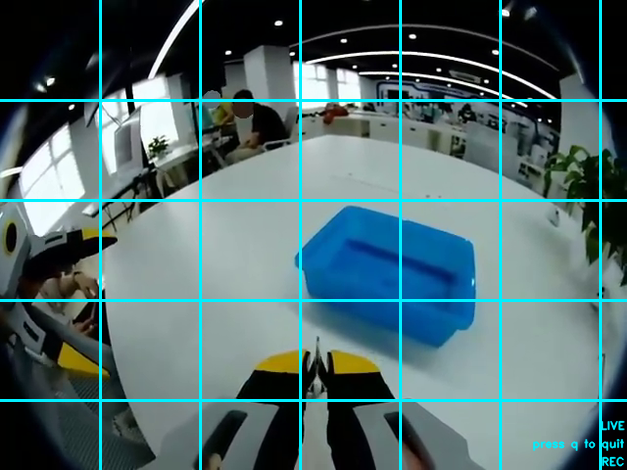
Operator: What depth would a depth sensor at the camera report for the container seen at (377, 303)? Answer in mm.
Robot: Roughly 166 mm from the viewpoint.
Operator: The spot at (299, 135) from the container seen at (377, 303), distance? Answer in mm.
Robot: My estimate is 3531 mm.
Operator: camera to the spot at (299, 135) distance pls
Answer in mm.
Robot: About 3078 mm from the camera.
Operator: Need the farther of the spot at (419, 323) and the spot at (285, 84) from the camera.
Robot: I'd go with the spot at (285, 84).
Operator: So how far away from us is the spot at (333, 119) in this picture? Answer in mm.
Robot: About 2590 mm from the camera.
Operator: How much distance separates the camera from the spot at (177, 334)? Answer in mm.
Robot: I'd estimate 184 mm.
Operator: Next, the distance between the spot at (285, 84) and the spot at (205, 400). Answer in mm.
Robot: Roughly 4658 mm in a straight line.
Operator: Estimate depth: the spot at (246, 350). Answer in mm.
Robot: Looks like 174 mm.
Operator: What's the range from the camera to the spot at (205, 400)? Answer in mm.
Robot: Maybe 130 mm.
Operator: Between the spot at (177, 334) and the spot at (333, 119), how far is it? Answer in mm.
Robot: They're about 3161 mm apart.
